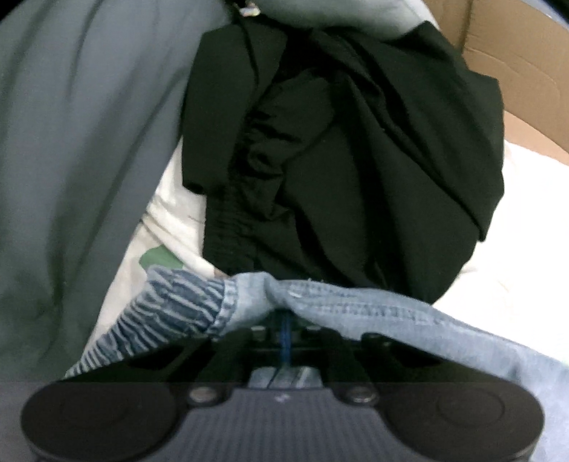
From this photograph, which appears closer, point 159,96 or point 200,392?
point 200,392

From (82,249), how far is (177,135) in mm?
111

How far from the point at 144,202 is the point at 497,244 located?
0.292m

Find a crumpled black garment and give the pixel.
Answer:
(339, 142)

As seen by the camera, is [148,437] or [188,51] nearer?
[148,437]

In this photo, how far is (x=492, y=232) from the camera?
185mm

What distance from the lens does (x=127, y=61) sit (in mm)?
121

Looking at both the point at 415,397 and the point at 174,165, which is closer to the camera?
the point at 415,397

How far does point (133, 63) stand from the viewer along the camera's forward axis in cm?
12.4

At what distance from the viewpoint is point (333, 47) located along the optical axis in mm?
169

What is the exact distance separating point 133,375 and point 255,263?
107 mm

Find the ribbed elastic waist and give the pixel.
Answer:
[169, 309]

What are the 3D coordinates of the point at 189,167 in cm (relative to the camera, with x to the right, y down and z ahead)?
(-6.3, -4.3, 16.8)

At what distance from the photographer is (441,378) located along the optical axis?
6.1cm

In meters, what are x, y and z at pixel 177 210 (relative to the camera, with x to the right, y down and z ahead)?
(-0.076, -0.015, 0.182)

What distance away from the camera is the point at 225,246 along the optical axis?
0.164 m

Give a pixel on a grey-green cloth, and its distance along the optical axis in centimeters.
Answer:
(68, 142), 12.2 centimeters

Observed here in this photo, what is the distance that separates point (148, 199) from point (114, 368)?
0.468 ft

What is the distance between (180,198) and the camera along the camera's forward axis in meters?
0.181

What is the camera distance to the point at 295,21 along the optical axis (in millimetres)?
164
